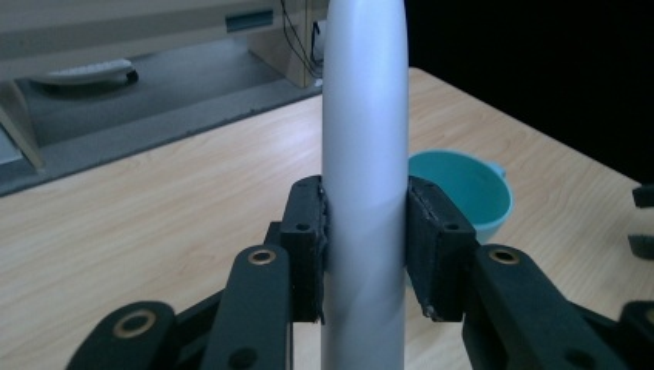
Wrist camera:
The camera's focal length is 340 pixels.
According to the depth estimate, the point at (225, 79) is 182 cm from the camera.
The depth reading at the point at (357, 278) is 9 cm.
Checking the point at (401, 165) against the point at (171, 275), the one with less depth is the point at (401, 165).
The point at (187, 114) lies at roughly 156 cm from the camera.
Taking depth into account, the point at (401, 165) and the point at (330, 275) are 4 cm apart.
